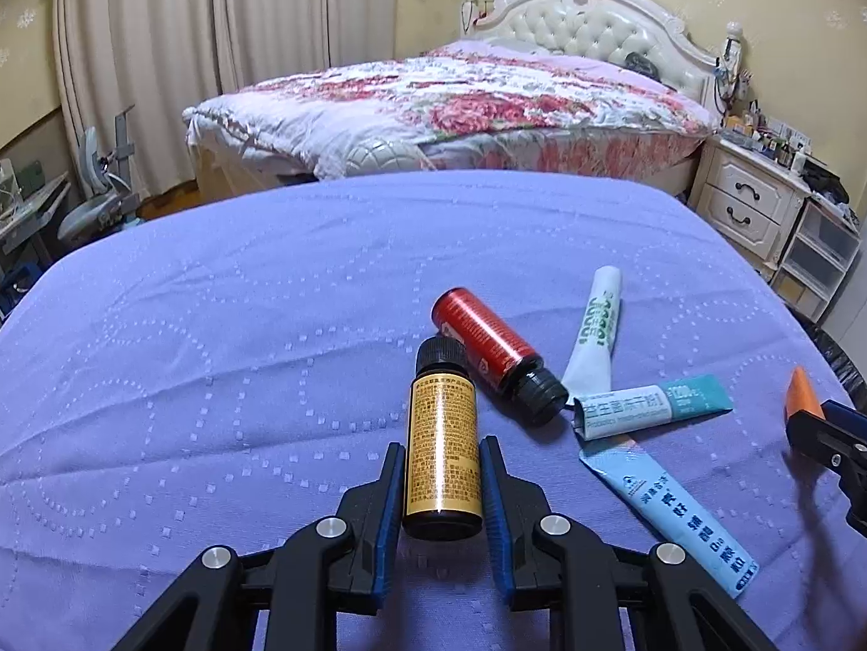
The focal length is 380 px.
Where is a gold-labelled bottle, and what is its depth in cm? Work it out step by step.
Location: (441, 452)
Opposite edges: (407, 437), (477, 437)
Size in the image = 477 − 407 = 70 px
True size ≈ 2.1 cm
Distance = focal length × true size / size in the image = 380 × 2.1 / 70 = 11.4 cm
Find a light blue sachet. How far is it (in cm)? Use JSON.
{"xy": [674, 514], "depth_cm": 11.2}
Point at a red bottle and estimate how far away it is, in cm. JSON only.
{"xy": [490, 345], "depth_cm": 15.7}
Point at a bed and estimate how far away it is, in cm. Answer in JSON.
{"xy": [468, 101], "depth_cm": 57.2}
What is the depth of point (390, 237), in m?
0.25
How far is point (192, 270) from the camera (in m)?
0.23
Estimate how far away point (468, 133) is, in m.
0.50
